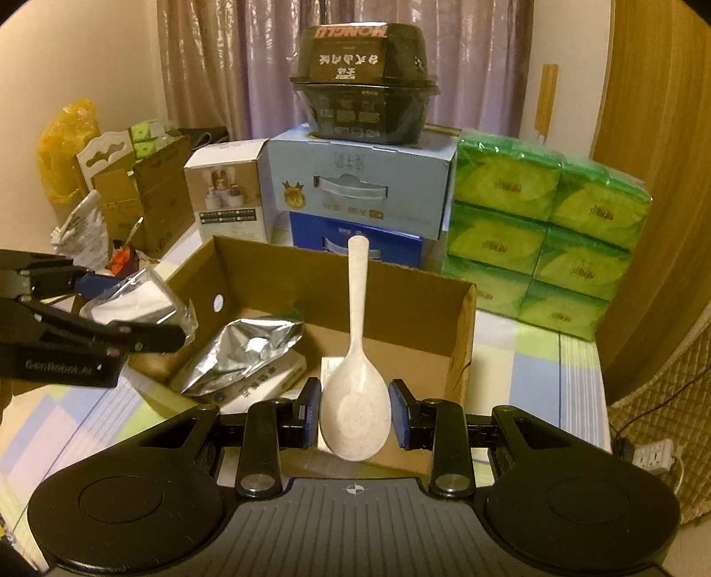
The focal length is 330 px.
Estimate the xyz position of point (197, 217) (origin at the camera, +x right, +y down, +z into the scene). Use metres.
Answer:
(-0.284, -0.160, 0.541)

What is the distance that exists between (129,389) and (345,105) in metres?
0.483

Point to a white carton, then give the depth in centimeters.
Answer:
[267,382], 36.7 centimeters

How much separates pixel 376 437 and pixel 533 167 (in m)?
0.354

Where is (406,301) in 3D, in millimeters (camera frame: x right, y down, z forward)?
(59, -5, 376)

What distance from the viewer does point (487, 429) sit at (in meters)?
0.085

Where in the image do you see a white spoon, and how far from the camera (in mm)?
(356, 391), 141 mm

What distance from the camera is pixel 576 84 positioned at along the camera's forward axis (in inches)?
18.62

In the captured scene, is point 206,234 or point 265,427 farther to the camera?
point 206,234

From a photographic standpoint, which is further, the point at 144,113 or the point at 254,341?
the point at 144,113

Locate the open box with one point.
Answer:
(462, 337)

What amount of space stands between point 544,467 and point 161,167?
1373 millimetres

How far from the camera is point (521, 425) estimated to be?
79mm

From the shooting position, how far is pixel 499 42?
0.866 m

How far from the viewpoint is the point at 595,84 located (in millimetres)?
379

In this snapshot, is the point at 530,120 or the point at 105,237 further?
the point at 105,237

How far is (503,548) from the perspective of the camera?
3.8cm

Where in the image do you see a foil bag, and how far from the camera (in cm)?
(245, 351), 36.7 cm

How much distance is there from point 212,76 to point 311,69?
1.428 m

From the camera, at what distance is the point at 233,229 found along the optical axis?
0.563 metres

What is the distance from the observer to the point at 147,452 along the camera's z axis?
2.30 inches

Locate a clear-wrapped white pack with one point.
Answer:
(138, 302)
